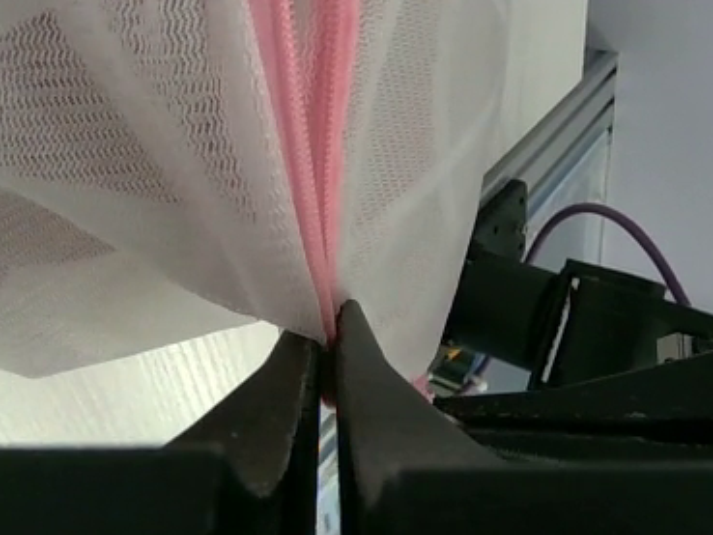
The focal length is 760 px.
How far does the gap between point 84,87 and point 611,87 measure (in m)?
0.640

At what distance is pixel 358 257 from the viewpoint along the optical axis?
0.467ft

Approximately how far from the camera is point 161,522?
0.104ft

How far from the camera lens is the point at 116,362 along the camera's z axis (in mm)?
277

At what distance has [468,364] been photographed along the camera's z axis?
0.544 meters

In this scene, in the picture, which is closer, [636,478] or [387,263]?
[636,478]

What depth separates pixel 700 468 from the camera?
1.36 inches

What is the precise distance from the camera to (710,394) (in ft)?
0.541

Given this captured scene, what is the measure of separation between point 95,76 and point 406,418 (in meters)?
0.073

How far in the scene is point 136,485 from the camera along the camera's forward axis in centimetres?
3.3

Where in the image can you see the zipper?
(292, 45)

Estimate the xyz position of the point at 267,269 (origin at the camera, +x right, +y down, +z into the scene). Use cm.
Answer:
(-1.5, 0.0, 12.6)

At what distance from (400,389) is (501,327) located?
0.358 m

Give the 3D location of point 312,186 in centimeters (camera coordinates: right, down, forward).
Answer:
(-0.7, -1.3, 11.9)

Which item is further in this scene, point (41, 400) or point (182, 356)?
point (182, 356)

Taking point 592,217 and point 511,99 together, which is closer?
point 511,99

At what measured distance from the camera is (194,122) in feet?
0.374
